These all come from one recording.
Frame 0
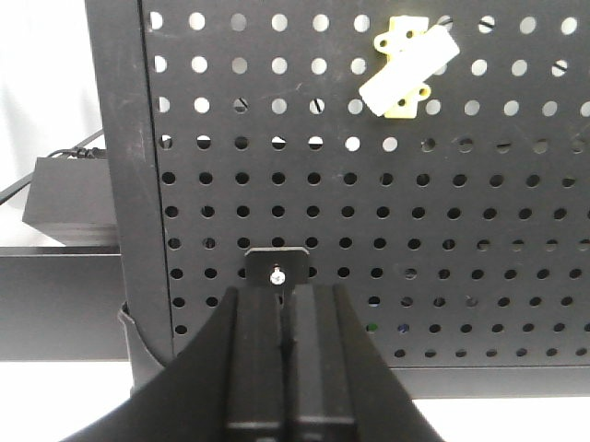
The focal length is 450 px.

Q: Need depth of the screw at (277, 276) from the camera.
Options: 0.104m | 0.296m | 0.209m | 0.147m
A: 0.209m
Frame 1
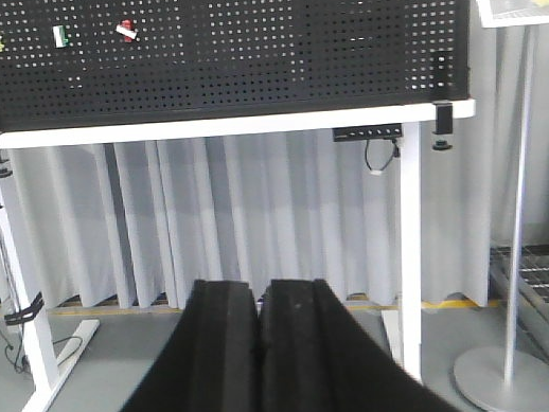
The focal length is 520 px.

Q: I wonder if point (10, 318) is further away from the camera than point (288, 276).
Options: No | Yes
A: No
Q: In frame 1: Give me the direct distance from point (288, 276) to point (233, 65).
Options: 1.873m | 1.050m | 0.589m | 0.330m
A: 1.050m
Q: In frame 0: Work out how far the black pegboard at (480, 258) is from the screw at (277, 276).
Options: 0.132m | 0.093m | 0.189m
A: 0.093m
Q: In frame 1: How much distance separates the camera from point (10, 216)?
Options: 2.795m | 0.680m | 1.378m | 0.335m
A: 1.378m
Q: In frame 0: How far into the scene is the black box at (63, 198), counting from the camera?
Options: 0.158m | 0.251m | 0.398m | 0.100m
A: 0.251m
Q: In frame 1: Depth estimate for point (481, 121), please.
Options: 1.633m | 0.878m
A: 1.633m
